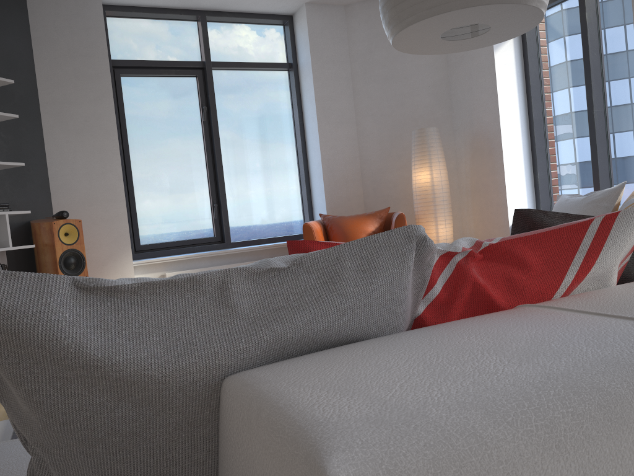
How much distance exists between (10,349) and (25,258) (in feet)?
14.2

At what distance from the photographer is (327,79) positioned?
18.7 ft

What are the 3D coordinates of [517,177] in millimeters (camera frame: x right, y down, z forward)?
(1812, -546, 4968)

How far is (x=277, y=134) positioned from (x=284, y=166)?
35 cm

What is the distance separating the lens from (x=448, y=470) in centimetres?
35

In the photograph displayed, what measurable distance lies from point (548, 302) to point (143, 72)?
5313 millimetres

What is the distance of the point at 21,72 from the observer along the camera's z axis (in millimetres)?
4447

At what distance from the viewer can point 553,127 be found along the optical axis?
493 centimetres

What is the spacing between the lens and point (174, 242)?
5.45 metres

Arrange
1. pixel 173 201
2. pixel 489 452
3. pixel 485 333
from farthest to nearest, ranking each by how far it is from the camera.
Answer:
pixel 173 201 > pixel 485 333 > pixel 489 452

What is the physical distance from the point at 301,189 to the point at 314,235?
1522 millimetres

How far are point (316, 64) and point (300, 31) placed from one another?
428 mm

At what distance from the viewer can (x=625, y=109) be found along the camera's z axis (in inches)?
169

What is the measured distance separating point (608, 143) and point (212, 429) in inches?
185

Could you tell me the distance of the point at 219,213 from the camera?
5.66m

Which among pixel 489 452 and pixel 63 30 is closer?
pixel 489 452

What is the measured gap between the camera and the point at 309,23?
560 centimetres

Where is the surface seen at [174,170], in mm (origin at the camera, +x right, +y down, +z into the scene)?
(-1424, -679, 5501)

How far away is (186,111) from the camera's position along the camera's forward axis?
555 cm

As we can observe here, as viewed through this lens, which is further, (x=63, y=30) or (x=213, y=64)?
(x=213, y=64)

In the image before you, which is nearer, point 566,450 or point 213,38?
point 566,450

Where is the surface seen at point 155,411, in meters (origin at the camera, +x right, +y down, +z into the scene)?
(-0.16, 0.17, 0.54)

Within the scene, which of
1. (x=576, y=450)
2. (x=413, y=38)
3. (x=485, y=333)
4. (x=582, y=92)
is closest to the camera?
(x=576, y=450)
